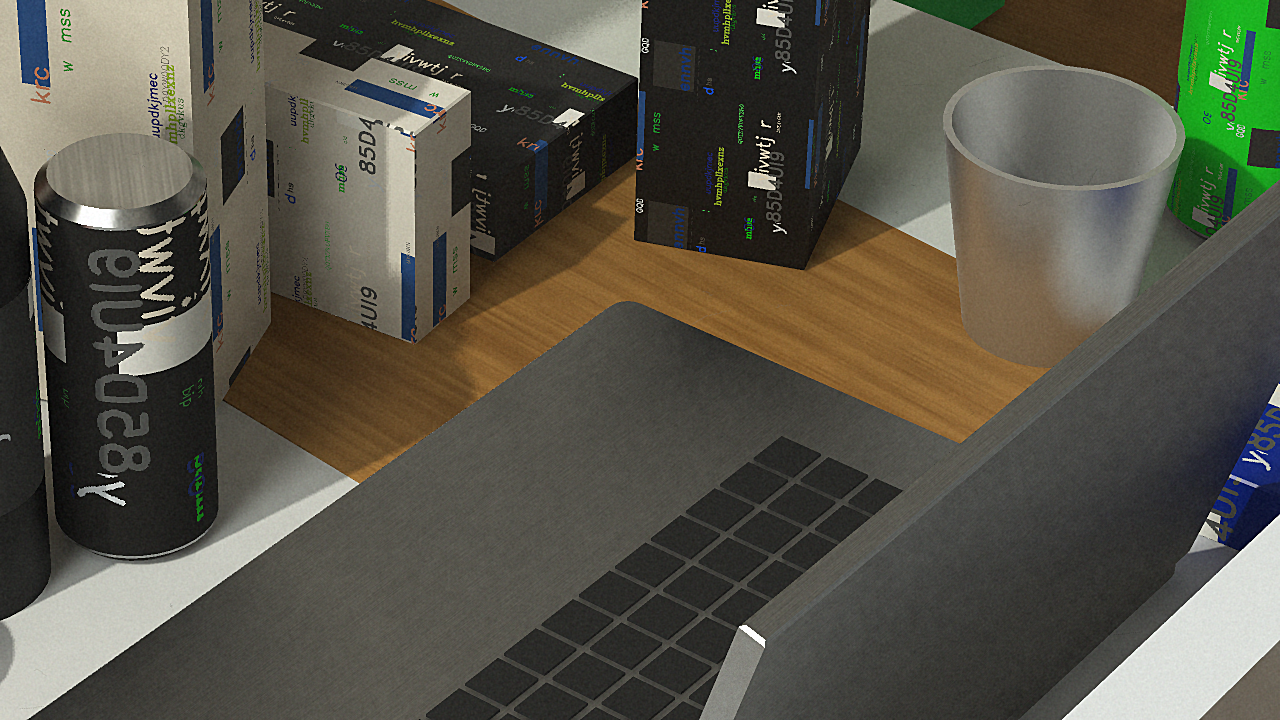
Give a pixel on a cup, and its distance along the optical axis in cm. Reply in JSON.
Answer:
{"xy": [1046, 234], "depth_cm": 136.2}

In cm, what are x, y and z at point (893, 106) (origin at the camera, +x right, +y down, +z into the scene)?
(9.8, -9.8, 154.9)

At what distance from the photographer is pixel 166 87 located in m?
1.284

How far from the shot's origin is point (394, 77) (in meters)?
1.385

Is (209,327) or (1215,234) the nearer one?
(1215,234)

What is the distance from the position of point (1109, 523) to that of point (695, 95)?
0.309 m

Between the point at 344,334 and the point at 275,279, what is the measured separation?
0.117 ft

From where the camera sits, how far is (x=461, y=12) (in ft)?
5.243

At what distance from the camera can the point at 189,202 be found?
1.233 meters

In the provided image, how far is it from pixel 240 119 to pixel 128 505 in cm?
14.2

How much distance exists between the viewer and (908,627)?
1045 mm

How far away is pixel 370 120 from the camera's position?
136.2 centimetres

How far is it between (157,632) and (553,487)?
146 millimetres

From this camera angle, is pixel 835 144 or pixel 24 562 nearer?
pixel 24 562

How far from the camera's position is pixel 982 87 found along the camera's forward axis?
140.6 cm

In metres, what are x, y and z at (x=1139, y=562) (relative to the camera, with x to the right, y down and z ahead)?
(0.155, 0.063, 1.247)

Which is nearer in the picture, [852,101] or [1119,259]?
[1119,259]

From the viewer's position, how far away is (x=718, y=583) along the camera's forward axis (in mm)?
1275
